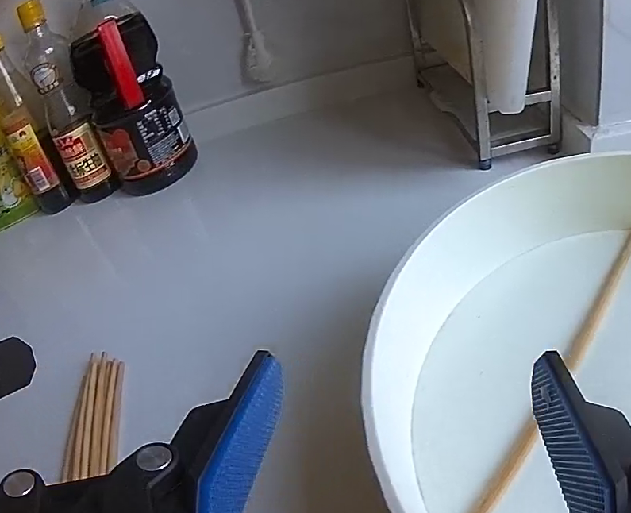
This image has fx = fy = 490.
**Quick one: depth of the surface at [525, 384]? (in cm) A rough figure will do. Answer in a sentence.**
The camera is separated from the surface at [525, 384] by 22 cm.

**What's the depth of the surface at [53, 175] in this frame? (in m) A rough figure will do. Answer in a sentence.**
The surface at [53, 175] sits 0.55 m from the camera.

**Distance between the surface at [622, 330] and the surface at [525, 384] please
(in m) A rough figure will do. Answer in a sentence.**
The real-world distance between the surface at [622, 330] and the surface at [525, 384] is approximately 0.07 m.

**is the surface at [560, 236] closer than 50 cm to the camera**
yes

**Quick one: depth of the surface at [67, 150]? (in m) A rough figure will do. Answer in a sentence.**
The camera sees the surface at [67, 150] at a depth of 0.52 m.

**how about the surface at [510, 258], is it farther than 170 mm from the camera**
yes

